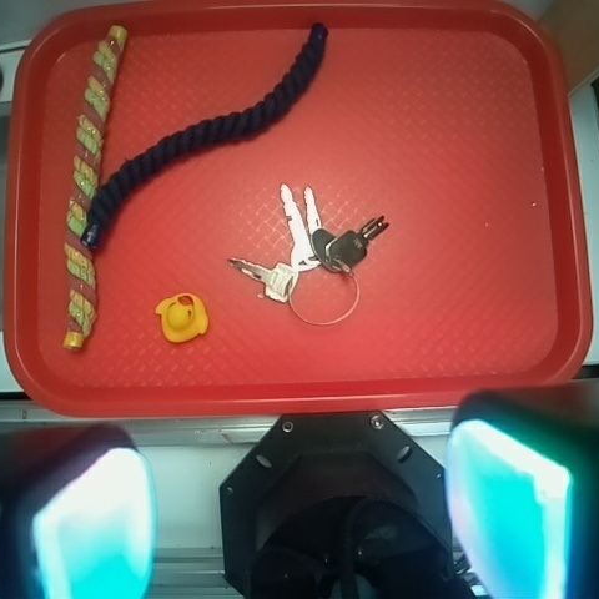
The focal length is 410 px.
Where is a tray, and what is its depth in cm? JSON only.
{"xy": [473, 187], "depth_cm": 29.5}
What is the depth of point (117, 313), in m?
0.28
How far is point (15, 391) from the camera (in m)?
0.28
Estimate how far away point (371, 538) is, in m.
0.19
